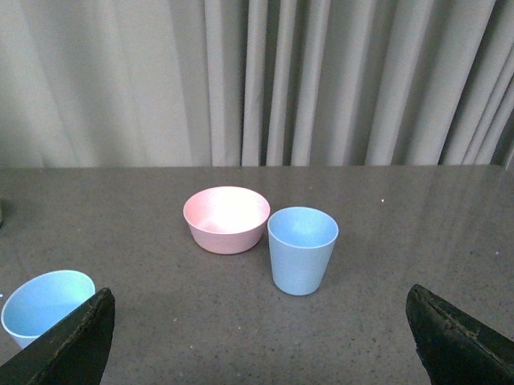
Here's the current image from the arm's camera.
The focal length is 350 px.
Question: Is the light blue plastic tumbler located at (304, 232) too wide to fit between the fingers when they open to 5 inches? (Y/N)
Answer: N.

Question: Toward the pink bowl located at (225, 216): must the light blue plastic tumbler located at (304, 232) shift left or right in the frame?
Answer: Left.

